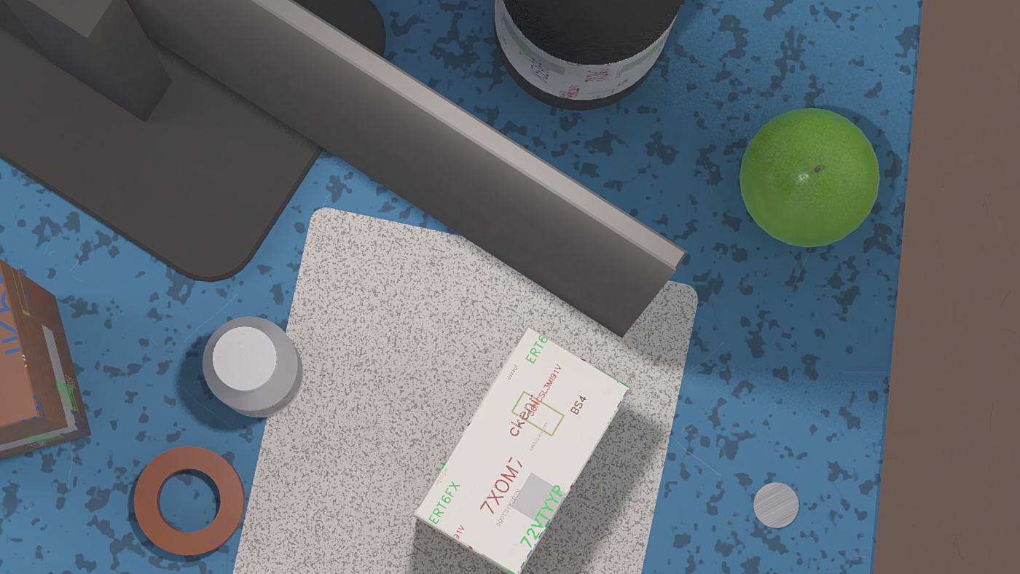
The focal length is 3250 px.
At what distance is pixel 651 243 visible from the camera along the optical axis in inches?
45.61

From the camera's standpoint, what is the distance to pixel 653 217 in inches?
65.50

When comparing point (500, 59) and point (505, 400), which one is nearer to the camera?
point (505, 400)

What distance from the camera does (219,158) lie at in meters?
1.652

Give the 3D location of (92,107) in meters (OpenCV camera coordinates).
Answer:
(-0.212, -0.091, 1.653)

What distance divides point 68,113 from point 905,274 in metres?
1.096

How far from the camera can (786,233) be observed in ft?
5.312

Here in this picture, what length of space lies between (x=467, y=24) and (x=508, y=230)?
1.049ft

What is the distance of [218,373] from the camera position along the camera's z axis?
1531 mm

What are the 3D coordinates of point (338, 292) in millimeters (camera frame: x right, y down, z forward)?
(-87, 3, 1657)

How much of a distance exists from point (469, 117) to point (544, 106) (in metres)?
0.509

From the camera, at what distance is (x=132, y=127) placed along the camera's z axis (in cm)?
165.2

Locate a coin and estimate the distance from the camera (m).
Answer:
(776, 505), 1.651 m

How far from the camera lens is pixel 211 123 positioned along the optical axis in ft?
5.424

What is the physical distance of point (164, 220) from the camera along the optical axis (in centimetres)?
164.9

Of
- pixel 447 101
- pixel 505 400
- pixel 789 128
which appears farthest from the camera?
pixel 789 128

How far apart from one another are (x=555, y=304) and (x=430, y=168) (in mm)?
340
